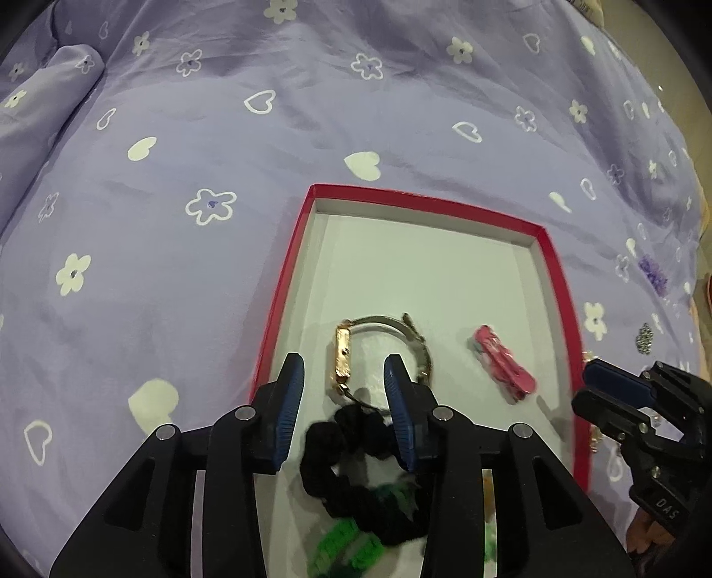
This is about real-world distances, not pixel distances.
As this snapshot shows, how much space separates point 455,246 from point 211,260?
0.187 m

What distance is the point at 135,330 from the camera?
5.59 inches

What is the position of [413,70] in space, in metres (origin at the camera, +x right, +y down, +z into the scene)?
(0.090, -0.287, 0.261)

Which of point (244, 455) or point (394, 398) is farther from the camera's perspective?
point (394, 398)

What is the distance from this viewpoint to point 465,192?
236 millimetres

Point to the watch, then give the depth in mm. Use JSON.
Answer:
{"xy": [343, 356], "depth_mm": 143}

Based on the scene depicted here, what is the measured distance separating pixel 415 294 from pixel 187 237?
0.171 metres

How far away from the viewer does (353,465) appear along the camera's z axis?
12.5 centimetres

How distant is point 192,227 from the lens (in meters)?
0.183

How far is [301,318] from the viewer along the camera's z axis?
0.172m

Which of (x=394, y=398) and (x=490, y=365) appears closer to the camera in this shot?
(x=394, y=398)

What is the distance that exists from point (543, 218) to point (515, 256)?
80 millimetres

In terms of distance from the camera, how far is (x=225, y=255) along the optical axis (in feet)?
0.581

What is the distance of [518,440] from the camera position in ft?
0.199

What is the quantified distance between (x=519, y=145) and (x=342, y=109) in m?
0.236

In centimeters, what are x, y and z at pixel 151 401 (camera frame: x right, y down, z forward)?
(-11.5, 6.5, 12.5)

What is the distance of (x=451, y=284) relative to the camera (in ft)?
0.629

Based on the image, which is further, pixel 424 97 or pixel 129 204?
pixel 424 97
